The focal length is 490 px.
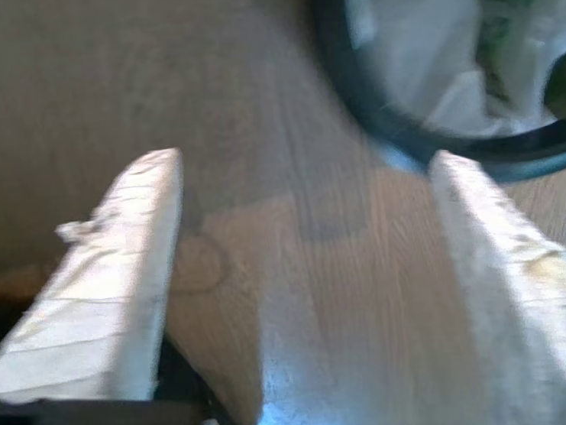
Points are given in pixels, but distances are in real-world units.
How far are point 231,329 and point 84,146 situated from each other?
347 mm

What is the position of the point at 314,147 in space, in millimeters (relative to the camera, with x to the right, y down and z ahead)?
(38, -82, 613)

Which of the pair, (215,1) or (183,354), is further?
(183,354)

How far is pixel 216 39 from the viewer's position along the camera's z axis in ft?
1.738

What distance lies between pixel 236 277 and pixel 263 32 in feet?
1.103

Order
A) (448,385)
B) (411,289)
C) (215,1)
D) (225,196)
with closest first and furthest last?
(215,1) → (225,196) → (411,289) → (448,385)

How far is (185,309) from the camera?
0.717m

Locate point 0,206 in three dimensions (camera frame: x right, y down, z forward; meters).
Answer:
(-0.346, -0.008, 0.589)

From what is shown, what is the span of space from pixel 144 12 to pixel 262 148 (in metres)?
0.203

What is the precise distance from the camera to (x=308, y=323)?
0.761 metres

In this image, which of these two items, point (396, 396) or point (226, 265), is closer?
point (226, 265)

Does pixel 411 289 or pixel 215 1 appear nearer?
pixel 215 1

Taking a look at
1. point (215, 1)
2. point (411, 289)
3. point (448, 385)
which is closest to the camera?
point (215, 1)

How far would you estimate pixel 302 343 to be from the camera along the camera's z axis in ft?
2.559

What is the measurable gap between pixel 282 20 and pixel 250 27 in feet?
0.115

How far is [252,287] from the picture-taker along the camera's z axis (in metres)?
0.710

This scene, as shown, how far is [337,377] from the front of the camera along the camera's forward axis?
83.1cm

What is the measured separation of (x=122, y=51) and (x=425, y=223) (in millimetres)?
452

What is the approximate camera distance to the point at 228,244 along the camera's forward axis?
668 millimetres

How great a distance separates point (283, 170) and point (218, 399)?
1.209 feet

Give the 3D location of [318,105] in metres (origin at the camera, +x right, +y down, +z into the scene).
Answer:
(0.041, -0.128, 0.587)

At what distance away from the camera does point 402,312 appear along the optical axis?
2.544 ft

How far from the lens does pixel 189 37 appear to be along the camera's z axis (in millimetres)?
524
